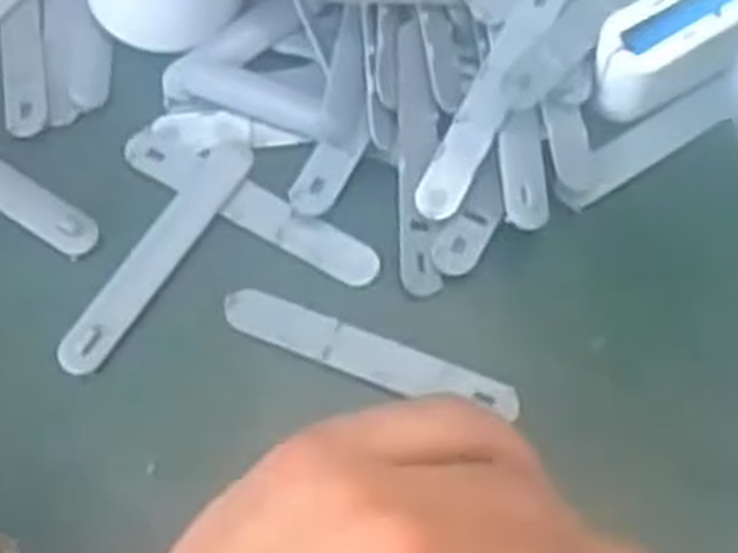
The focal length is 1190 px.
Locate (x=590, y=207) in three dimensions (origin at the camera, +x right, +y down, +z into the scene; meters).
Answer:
(0.073, -0.023, 0.401)

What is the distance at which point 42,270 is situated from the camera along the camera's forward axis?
1.250 feet

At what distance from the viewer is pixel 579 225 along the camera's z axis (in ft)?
1.312

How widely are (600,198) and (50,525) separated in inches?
8.03

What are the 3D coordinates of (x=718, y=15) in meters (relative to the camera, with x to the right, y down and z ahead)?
(0.113, -0.086, 0.394)

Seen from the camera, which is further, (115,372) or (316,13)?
(316,13)

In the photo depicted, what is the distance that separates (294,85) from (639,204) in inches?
4.87

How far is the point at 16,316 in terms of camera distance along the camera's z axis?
0.375 metres

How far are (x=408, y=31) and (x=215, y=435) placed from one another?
150 millimetres

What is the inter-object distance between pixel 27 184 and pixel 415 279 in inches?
5.26

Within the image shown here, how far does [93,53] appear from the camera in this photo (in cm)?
41.5

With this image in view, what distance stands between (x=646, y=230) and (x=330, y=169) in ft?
0.348

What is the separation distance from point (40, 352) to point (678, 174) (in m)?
0.216

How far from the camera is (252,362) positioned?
0.374m

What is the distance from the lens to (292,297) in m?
0.382

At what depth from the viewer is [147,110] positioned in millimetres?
406

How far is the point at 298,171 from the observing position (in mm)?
396

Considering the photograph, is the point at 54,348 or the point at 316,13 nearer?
the point at 54,348

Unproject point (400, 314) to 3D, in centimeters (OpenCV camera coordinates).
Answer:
(1.0, 1.2, 38.2)

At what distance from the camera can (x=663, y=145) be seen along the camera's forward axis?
403 millimetres
